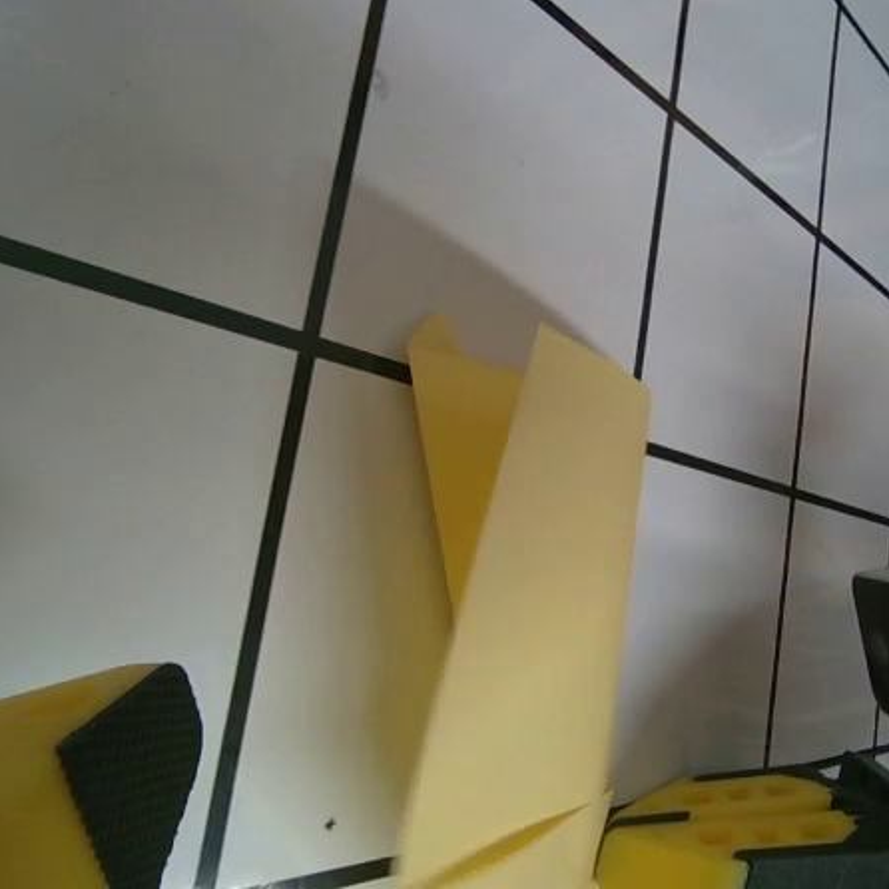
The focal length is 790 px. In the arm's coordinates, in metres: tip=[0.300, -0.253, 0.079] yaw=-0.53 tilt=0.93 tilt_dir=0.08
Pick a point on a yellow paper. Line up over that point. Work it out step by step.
Yellow paper: at (507, 800)
Going straight down, the gripper lands at: (257, 611)
Error right in the picture ≈ 0.049 m
Error up in the picture ≈ -0.046 m
Picture right, in the arm's axes = (cos(yaw), sin(yaw)) = (cos(-0.53), sin(-0.53)) = (0.863, -0.506)
Picture up, in the arm's axes = (-sin(yaw), cos(yaw)) = (0.506, 0.863)
Move = error right × picture right + error up × picture up = 0.049 × (0.863, -0.506) + (-0.046) × (0.506, 0.863) = (0.019, -0.064) m
Goal = tip + move = (0.300, -0.253) + (0.019, -0.064) = (0.319, -0.317) m
Distance to move = √(0.019² + (-0.064)²) = 0.067 m
Lined up before the move (within 0.02 m)? 0.067 ≥ 0.02, so no
